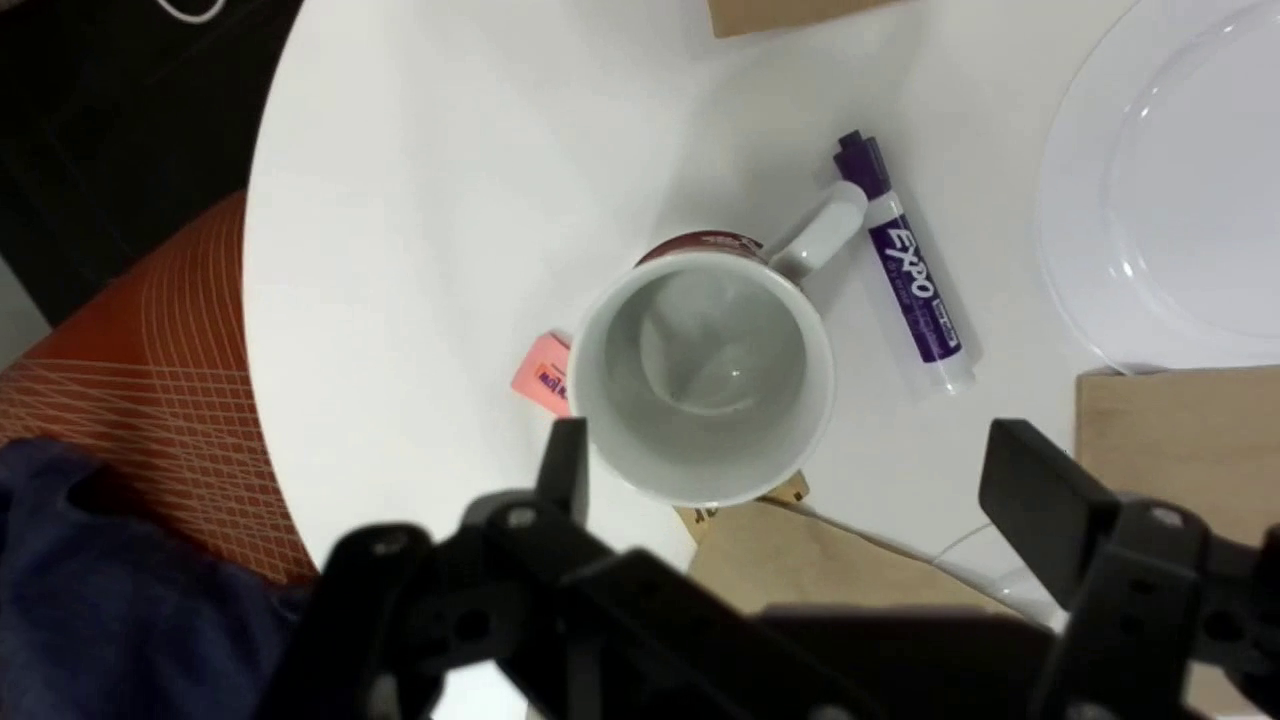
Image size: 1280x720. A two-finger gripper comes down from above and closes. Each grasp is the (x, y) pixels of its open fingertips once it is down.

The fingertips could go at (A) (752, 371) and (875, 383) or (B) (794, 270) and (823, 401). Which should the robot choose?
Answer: A

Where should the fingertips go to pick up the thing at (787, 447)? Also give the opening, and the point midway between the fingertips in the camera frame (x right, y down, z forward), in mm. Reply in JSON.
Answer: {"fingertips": [[744, 362], [876, 311]], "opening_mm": 51, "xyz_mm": [61, -9, 274]}

